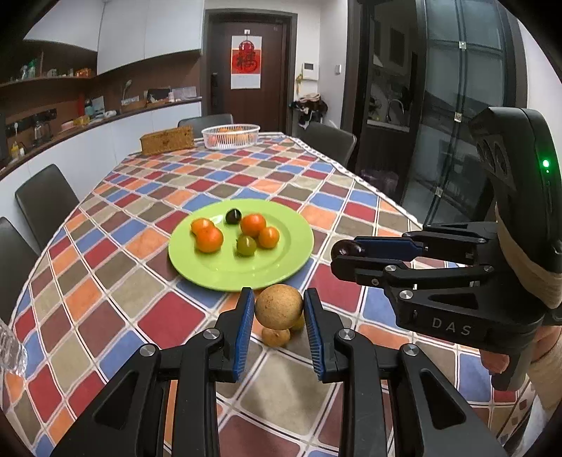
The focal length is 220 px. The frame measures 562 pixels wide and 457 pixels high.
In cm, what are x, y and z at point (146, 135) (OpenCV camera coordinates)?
(-62.2, -48.8, 79.4)

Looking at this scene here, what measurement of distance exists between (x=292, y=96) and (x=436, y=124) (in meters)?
1.579

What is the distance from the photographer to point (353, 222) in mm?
395

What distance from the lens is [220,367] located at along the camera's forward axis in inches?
2.50

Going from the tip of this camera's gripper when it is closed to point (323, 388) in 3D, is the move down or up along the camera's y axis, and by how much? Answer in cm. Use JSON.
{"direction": "down", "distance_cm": 10.5}

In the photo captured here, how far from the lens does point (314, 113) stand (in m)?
1.879

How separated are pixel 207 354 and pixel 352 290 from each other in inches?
9.16

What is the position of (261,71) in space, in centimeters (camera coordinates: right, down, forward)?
(-18.5, -184.2, 186.0)

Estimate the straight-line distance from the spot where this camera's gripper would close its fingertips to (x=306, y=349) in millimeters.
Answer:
107

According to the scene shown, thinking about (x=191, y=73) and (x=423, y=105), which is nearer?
(x=423, y=105)

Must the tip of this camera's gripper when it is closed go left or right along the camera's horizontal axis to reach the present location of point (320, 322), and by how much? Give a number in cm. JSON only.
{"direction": "right", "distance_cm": 1.8}

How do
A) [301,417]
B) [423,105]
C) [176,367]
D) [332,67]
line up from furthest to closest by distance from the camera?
1. [332,67]
2. [423,105]
3. [301,417]
4. [176,367]

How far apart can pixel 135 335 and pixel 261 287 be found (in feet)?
0.538

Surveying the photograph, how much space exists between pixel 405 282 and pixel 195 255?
269mm

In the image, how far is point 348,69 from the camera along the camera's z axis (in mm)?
1397

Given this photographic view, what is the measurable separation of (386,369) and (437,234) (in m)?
0.124

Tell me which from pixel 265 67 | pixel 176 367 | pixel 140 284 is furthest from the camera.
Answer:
pixel 265 67

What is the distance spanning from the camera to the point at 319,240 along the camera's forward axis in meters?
0.344

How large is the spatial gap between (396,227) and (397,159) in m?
2.288

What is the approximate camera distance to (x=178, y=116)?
154.0 centimetres

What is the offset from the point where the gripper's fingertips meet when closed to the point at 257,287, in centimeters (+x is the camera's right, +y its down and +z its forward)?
(-2.3, 2.0, 10.9)

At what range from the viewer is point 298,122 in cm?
206.3

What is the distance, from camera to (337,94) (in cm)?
166.7

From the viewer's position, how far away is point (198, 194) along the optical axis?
0.469m

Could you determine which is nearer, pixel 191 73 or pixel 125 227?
pixel 125 227

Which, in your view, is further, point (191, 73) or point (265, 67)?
point (265, 67)

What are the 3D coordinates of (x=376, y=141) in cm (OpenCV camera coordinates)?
(101.0, -100.5, 191.6)
